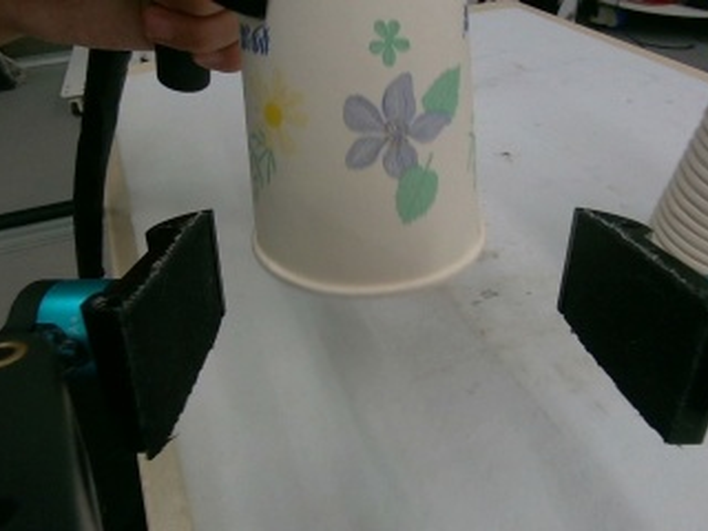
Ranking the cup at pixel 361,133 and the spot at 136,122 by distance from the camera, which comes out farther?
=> spot at 136,122
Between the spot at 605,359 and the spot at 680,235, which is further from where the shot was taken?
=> spot at 680,235
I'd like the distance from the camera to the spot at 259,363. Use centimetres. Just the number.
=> 22.2
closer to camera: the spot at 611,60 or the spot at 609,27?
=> spot at 611,60
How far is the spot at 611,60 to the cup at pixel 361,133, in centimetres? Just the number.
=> 48.0
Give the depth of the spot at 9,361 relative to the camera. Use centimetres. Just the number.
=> 6.4
